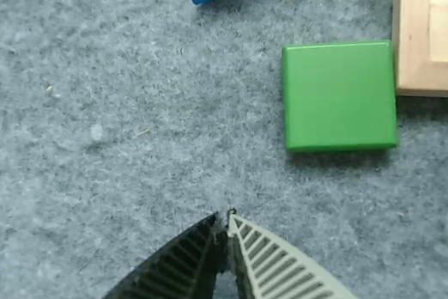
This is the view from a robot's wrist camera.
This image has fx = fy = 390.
Prompt: To slide the green square away from the centre of the photo, which side of it should I push, right or left?
Response: left

Prompt: Which side of the image, right or left, is farther from the green square?
Response: left

